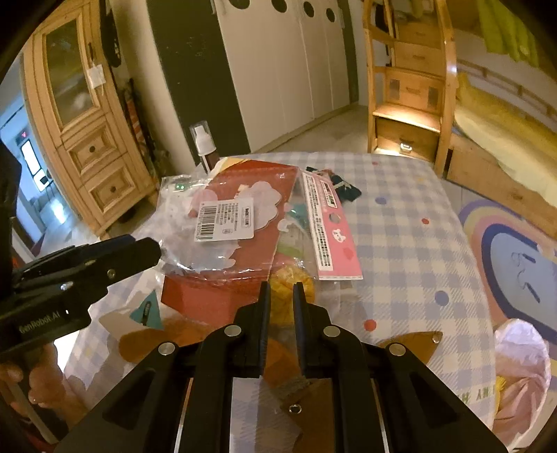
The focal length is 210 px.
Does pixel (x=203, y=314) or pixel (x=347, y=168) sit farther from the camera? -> Pixel (x=347, y=168).
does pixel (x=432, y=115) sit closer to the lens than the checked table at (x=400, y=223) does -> No.
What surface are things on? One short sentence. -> They are on a table with a pale checked covering.
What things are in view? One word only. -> Furniture
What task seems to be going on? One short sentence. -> The gripper seems to be handling a yellow item in clear plastic.
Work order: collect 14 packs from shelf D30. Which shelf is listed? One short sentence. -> The shelf listed is D30.
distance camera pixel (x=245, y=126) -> 1.150 m.
